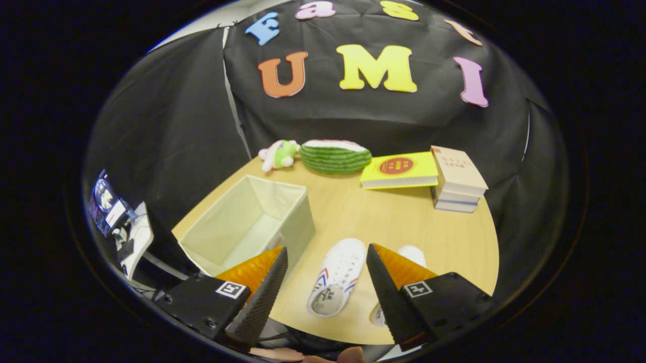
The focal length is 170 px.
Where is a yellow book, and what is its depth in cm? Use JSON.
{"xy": [400, 171], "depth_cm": 52.1}
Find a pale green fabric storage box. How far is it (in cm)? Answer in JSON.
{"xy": [237, 237], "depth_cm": 41.4}
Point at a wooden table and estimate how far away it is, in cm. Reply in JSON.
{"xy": [383, 222], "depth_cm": 45.0}
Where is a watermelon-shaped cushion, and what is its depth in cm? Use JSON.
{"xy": [334, 156], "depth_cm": 58.5}
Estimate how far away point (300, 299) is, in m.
0.284
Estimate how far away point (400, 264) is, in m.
0.102
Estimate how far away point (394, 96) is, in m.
0.594
